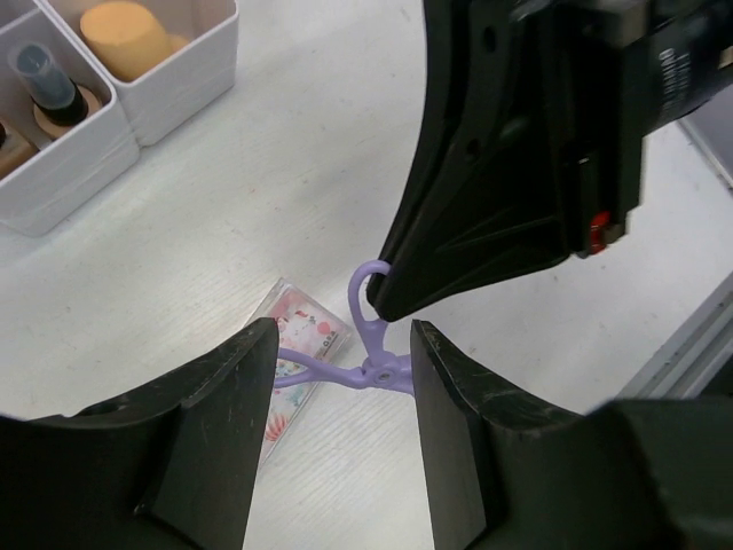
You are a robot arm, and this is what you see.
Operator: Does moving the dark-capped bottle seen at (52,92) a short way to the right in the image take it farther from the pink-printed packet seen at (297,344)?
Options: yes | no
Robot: no
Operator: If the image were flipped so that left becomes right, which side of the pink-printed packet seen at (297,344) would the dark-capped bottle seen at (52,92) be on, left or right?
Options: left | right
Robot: right
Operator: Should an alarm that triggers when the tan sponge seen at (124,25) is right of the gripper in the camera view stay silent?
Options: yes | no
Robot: yes
